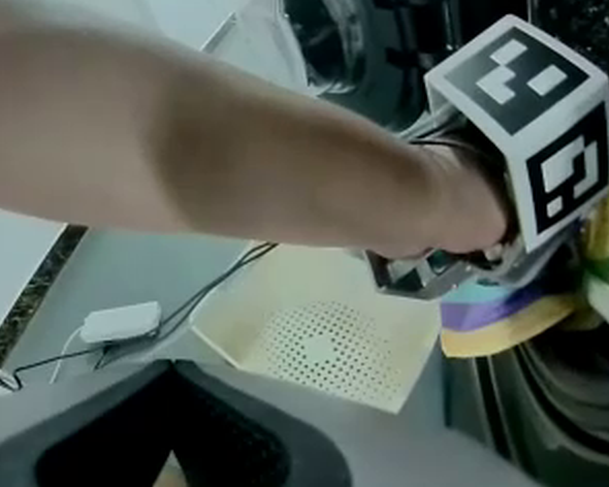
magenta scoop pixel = Not in frame.
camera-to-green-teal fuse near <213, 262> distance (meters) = Not in frame.
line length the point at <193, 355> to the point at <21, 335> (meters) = 0.738
